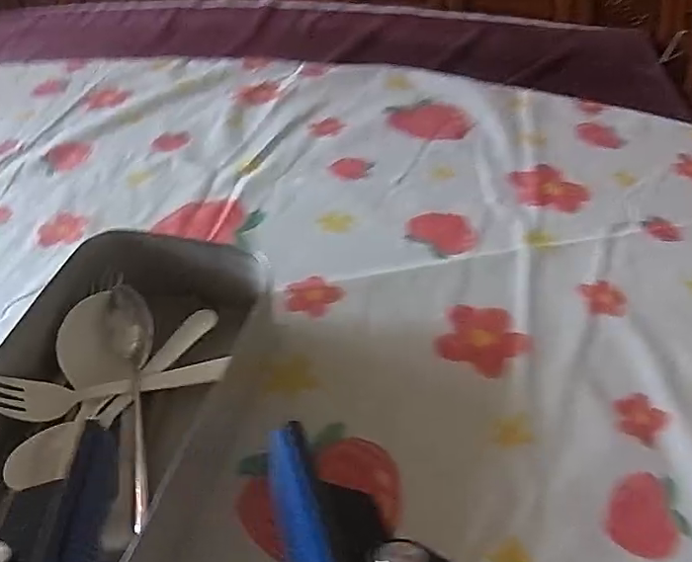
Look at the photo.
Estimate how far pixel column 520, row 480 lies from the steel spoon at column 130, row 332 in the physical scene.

~0.225 m

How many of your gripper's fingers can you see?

Two fingers

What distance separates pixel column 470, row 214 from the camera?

~0.451 m

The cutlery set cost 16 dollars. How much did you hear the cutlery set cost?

The cutlery set cost 16 dollars.

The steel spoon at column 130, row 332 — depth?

~0.322 m

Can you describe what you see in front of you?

I see a table covered with a white cloth printed with red strawberries, red flowers and small yellow shapes, with a purple band along the far side. On the left is a grey tray holding wooden-looking utensils and a metal spoon. Parts of my gripper show at the bottom of the view.

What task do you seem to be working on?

I seem to be moving cutlery into or out of a container.

